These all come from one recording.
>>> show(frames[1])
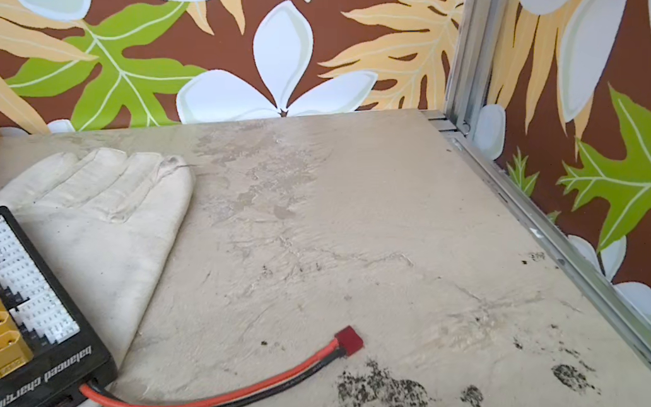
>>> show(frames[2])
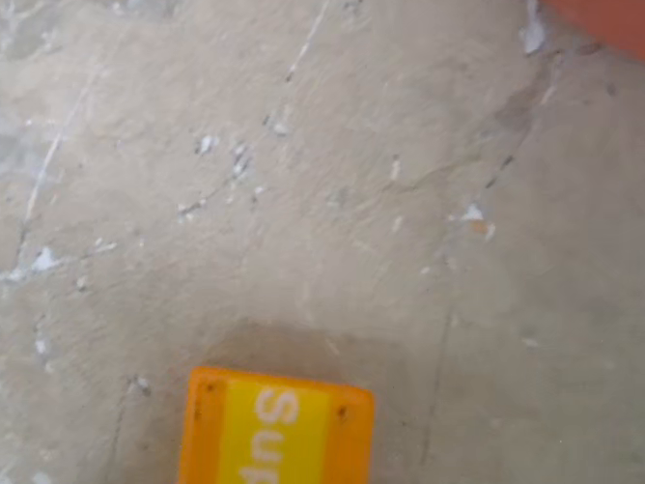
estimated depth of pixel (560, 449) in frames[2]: 0.12 m
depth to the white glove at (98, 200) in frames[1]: 0.31 m
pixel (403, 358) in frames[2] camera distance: 0.12 m
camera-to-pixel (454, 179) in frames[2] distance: 0.12 m
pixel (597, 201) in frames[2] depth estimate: 0.13 m
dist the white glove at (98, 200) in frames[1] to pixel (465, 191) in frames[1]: 0.29 m
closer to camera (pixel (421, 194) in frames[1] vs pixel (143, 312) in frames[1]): pixel (143, 312) in frames[1]
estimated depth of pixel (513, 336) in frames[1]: 0.25 m
